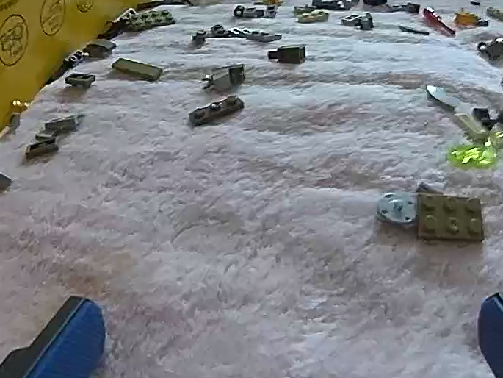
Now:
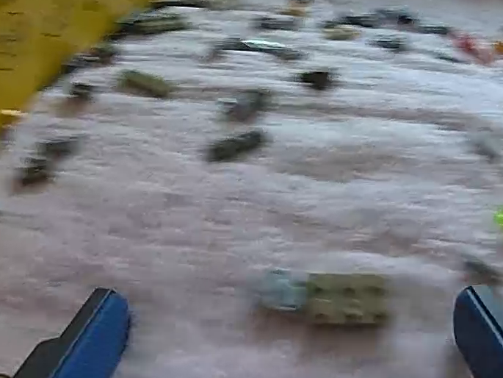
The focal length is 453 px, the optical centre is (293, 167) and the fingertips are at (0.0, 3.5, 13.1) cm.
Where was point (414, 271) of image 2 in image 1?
[370, 200]
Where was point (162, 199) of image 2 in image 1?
[150, 157]
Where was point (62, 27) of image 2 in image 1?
[58, 27]
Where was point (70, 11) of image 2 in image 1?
[65, 13]
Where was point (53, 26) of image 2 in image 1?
[50, 26]
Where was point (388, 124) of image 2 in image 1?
[349, 87]
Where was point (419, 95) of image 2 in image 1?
[380, 62]
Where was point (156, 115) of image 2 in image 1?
[145, 94]
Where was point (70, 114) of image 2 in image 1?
[69, 99]
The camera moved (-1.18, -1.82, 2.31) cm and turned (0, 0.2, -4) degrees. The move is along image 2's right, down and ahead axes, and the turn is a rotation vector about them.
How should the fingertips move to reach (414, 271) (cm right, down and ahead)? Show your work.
Same point in image 1: (370, 200)
Lens distortion: small
Without the rotation = (370, 200) rotated by (0, -0.2, 4) degrees = (366, 205)
Parallax in y = 205 - 271 = -66 px
Pixels from centre = 205 - 167 = 38 px
Depth = (focal length * move down - pixels from centre * move ahead) / parallax = (453 * (-1.82) - 38 * 2.31) / (-66) = (-824.46 - 87.78) / (-66) = -912.24 / (-66) = 13.8 cm
Right of the camera ≈ 3.9 cm
Down from the camera ≈ 3.3 cm
From the fingertips = (right, down, depth) - fingertips = (3.9, 3.3, 13.8) - (0.0, 3.5, 13.1) = (3.9, -0.2, 0.7) cm
Is that point where the fingertips would close? maybe
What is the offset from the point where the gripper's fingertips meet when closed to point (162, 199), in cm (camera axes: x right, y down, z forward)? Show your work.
Same point in image 1: (150, 157)
Lens distortion: small
Without the rotation = (150, 157) rotated by (0, -0.2, 4) degrees = (149, 147)
Parallax in y = 147 - 199 = -52 px
Pixels from centre = 147 - 167 = -20 px
Depth = (focal length * move down - pixels from centre * move ahead) / parallax = (453 * (-1.82) - (-20) * 2.31) / (-52) = (-824.46 - (-46.2)) / (-52) = -778.26 / (-52) = 15.0 cm
Right of the camera ≈ -4.5 cm
Down from the camera ≈ 1.1 cm
From the fingertips = (right, down, depth) - fingertips = (-4.5, 1.1, 15.0) - (0.0, 3.5, 13.1) = (-4.5, -2.4, 1.9) cm
Is that point where the fingertips would close? no
